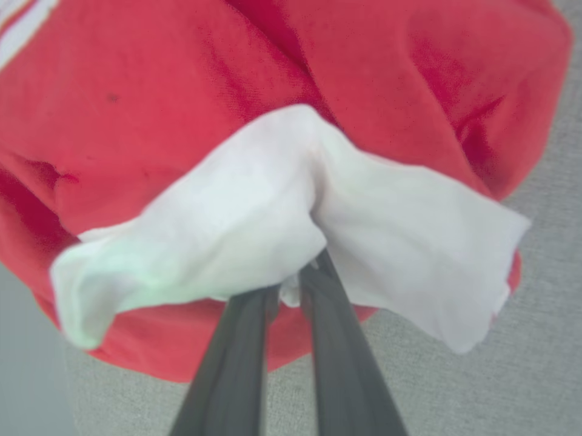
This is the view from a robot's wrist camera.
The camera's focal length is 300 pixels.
When the surface at (293, 389) and the surface at (558, 175) are compared by distance to the camera, the closer is the surface at (558, 175).
The surface at (293, 389) and the surface at (536, 220) sit about 0.139 metres from each other.
The depth of the surface at (522, 289) is 0.120 metres.
The range from the camera to the surface at (536, 220) is 0.113 metres.
